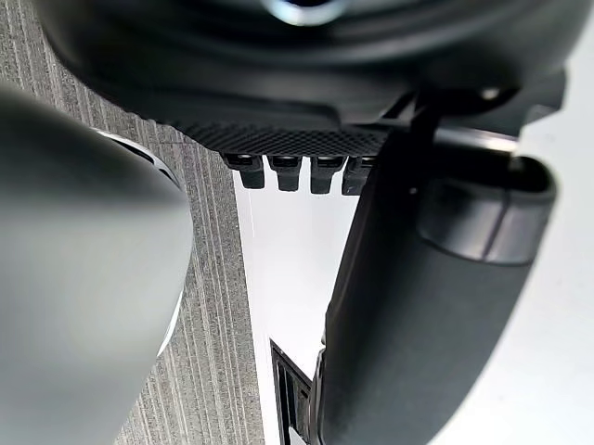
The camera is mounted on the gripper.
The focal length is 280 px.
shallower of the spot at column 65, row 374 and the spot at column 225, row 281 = the spot at column 65, row 374
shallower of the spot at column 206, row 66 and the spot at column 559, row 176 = the spot at column 206, row 66
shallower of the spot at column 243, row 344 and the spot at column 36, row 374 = the spot at column 36, row 374
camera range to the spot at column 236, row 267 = 26.0in
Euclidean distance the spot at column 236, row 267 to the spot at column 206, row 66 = 25.5in
